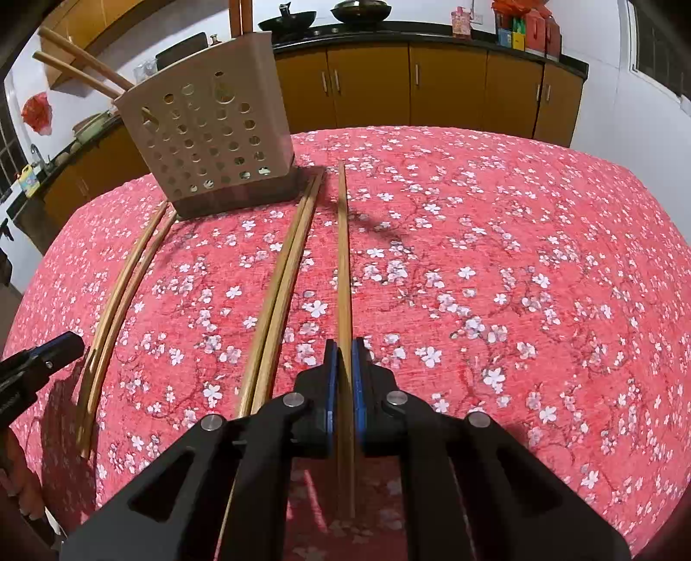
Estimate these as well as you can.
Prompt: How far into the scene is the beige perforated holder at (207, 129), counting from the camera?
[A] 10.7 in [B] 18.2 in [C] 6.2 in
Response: [C] 6.2 in

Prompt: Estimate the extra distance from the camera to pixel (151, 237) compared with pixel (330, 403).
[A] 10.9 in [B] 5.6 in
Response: [B] 5.6 in

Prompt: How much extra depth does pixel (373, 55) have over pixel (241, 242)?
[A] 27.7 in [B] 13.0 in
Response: [A] 27.7 in

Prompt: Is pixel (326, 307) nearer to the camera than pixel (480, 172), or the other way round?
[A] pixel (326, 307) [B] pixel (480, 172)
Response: [A] pixel (326, 307)

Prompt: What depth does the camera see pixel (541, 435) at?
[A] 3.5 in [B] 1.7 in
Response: [A] 3.5 in

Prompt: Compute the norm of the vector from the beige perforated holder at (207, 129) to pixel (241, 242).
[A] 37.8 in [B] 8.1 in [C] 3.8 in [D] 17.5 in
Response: [C] 3.8 in

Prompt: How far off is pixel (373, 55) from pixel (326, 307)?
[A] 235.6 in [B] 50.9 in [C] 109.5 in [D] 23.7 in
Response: [B] 50.9 in

